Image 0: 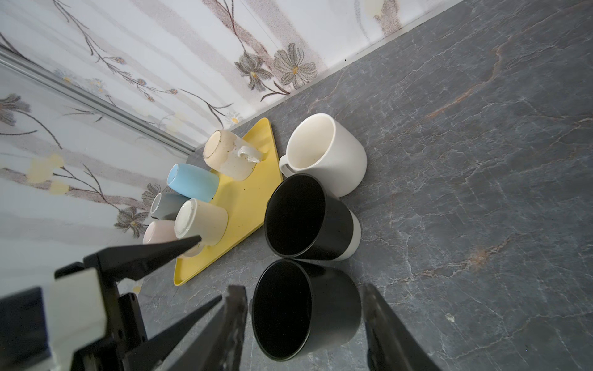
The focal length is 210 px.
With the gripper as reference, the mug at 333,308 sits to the right.
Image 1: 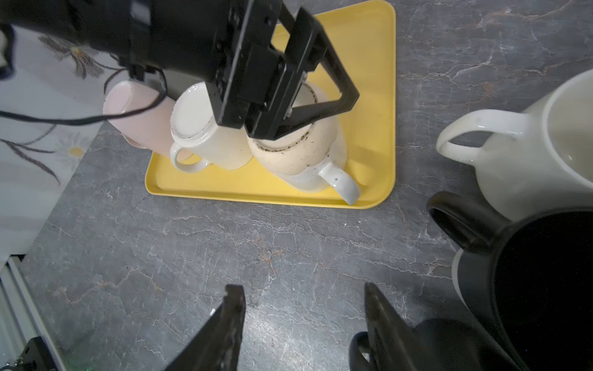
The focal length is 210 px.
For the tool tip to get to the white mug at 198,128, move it 0.11 m left, 0.03 m up and 0.17 m forward.
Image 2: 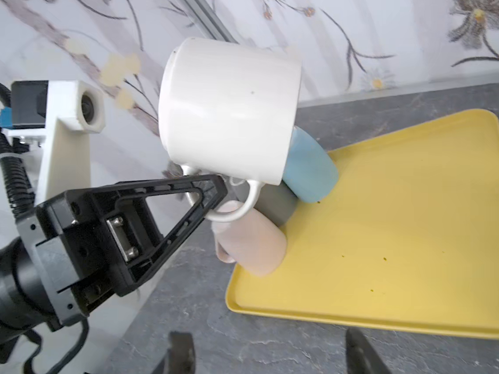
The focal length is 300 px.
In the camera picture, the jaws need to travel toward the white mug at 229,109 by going up.
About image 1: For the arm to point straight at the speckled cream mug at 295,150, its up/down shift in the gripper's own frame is 0.03 m up.
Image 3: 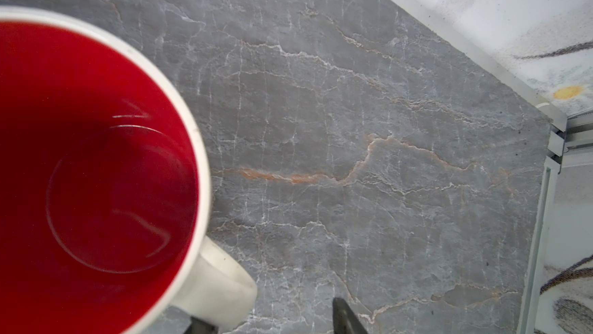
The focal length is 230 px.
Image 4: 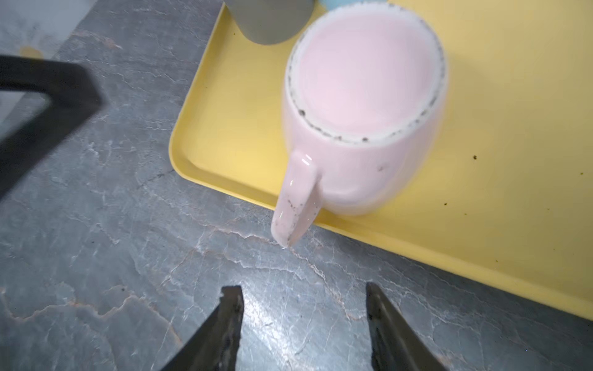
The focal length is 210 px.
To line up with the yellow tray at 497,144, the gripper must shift right.
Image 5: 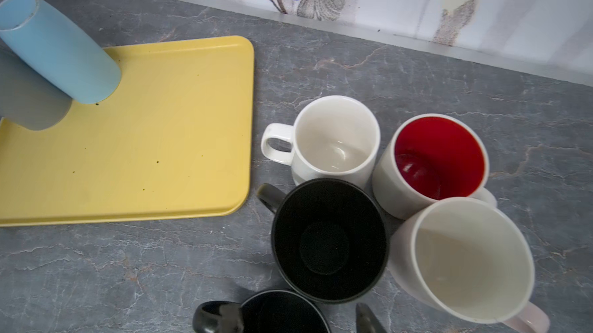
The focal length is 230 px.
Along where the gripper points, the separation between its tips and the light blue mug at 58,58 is 0.27 m.
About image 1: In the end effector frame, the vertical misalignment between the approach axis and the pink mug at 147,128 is 0.02 m up.
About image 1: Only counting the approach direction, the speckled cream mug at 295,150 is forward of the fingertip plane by 0.10 m.
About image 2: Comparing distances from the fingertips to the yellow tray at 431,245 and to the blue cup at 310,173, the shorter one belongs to the yellow tray.
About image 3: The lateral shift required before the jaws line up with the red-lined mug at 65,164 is 0.11 m left.
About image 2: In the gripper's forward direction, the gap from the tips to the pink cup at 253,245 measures 0.28 m.
